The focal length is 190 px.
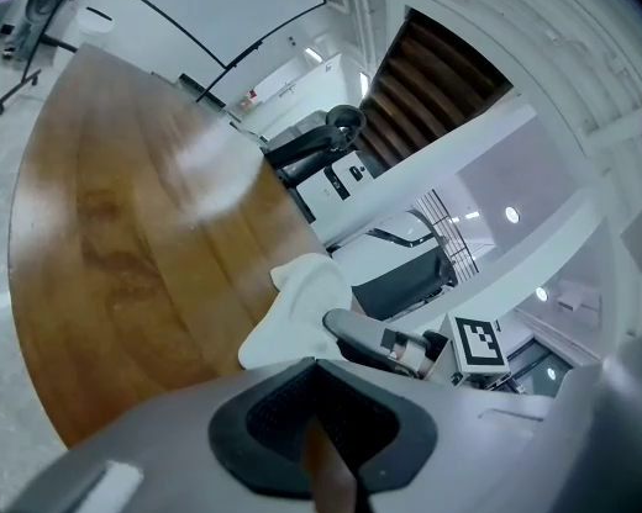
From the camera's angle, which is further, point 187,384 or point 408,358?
point 408,358

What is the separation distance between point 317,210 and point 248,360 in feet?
6.047

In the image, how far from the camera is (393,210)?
158.4 cm

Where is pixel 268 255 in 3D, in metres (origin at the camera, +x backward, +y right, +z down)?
(-0.259, -0.075, -0.001)

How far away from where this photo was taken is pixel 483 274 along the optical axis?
3.018 ft

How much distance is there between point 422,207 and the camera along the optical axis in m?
4.857

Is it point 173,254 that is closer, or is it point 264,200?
point 173,254

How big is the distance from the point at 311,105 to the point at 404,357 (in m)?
4.104

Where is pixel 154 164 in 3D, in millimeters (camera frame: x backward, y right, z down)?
(-148, -175, -102)

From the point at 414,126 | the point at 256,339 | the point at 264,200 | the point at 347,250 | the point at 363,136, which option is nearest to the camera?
the point at 256,339

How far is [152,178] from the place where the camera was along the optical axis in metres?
0.138

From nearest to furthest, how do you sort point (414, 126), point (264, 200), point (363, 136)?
point (264, 200) → point (414, 126) → point (363, 136)

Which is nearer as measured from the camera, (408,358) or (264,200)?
(408,358)

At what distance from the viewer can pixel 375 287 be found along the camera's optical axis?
136.2cm

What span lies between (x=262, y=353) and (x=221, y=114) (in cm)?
362.8

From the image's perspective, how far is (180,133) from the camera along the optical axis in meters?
0.221

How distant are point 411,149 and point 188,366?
285.7 centimetres

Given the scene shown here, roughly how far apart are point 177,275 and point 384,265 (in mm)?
1369

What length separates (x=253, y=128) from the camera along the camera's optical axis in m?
2.931

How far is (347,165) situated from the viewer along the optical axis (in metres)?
1.806

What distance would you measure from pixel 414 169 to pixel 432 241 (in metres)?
0.528

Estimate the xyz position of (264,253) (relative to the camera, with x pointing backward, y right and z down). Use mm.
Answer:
(-255, -79, -5)

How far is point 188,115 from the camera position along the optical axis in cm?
27.5
